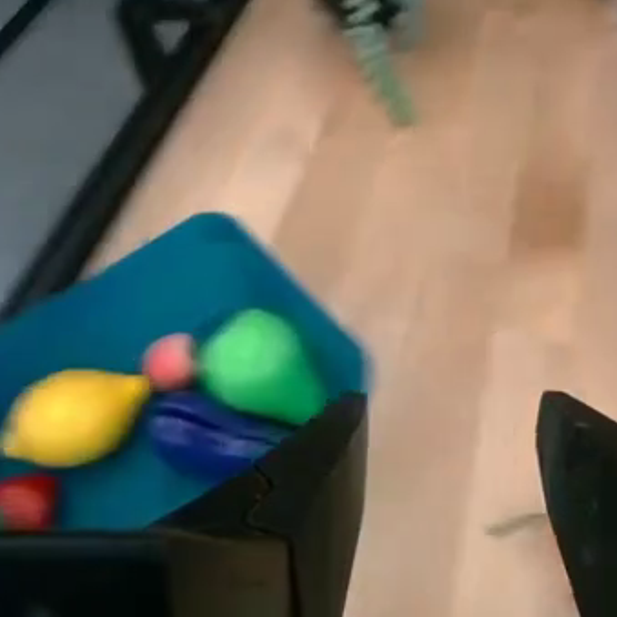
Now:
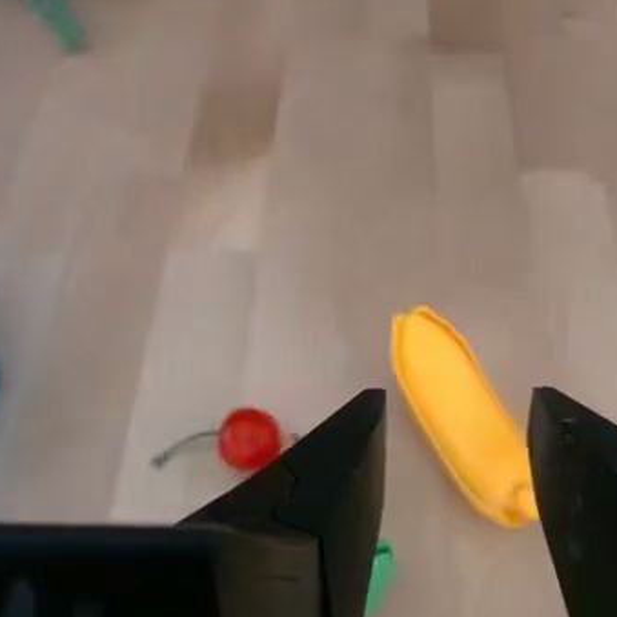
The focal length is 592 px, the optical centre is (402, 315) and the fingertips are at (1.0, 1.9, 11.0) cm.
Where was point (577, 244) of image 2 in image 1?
out of view
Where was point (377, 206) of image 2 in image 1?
out of view
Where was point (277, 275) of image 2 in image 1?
[591, 371]
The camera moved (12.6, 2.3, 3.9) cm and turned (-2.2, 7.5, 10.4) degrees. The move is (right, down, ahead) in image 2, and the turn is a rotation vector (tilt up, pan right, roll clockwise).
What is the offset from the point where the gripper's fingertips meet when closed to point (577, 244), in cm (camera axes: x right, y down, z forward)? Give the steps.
Same point in image 1: out of view, so can't triangulate
Depth by eye ≈ 30.7 cm
Right of the camera = (x - centre x) · depth / focal length = (577 - 402) · 30.7 / 592 = 9.1 cm
Down from the camera = (y - centre y) · depth / focal length = (244 - 315) · 30.7 / 592 = -3.7 cm
From the fingertips = (right, down, depth) - fingertips = (9.1, -3.7, 30.7) - (1.0, 1.9, 11.0) = (8.1, -5.6, 19.7) cm
Would closing now pinch that exact spot? no
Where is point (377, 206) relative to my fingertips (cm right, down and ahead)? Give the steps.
Same point in image 1: out of view, so can't triangulate
Depth by eye ≈ 31.5 cm
Right of the camera = (x - centre x) · depth / focal length = (377 - 402) · 31.5 / 592 = -1.3 cm
Down from the camera = (y - centre y) · depth / focal length = (206 - 315) · 31.5 / 592 = -5.8 cm
From the fingertips = (right, down, depth) - fingertips = (-1.3, -5.8, 31.5) - (1.0, 1.9, 11.0) = (-2.3, -7.7, 20.5) cm
Would closing now pinch that exact spot? no
